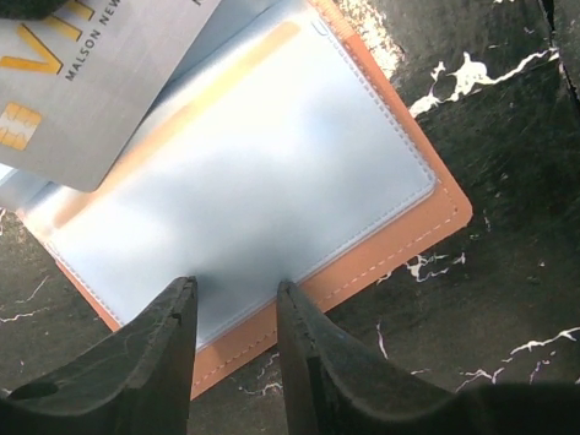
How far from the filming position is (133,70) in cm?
12.4

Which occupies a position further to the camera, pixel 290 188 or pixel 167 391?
pixel 290 188

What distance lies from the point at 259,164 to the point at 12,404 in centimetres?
10.7

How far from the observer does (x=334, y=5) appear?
138 millimetres

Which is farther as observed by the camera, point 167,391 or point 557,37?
point 557,37

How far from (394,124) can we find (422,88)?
0.048ft

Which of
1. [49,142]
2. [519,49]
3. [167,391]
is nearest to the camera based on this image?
[167,391]

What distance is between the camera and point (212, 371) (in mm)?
158

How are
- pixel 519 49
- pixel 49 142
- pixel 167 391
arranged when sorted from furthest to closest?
pixel 519 49
pixel 49 142
pixel 167 391

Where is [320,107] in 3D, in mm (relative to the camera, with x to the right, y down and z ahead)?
(8, -28, 138)

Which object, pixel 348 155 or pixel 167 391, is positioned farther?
pixel 348 155

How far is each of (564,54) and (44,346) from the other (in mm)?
171

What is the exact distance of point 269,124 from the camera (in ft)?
0.454

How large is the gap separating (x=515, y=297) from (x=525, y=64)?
6.5 cm

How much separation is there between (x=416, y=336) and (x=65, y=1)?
0.127 m

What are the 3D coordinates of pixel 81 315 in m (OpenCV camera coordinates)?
(-0.063, 0.030, 0.155)

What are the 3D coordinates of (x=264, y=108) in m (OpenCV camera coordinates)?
(-0.007, -0.028, 0.137)

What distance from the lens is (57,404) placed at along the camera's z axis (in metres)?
0.062

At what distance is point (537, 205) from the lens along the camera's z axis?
0.507 feet

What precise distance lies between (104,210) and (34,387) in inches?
3.00

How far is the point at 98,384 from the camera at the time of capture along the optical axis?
0.242 feet

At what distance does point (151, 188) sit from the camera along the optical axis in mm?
141

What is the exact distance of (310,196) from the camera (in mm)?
144
